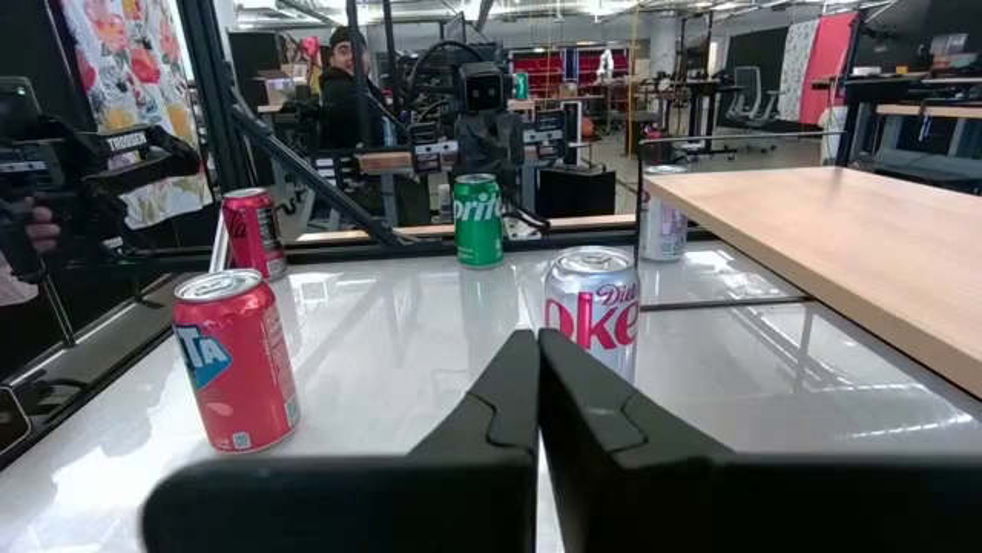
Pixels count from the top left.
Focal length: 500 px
distance left right from fingers to the can?
Answer:
right 5.7 cm
By how much should the gripper move forward to bring its tips level with the can?
Answer:
~20.1 cm
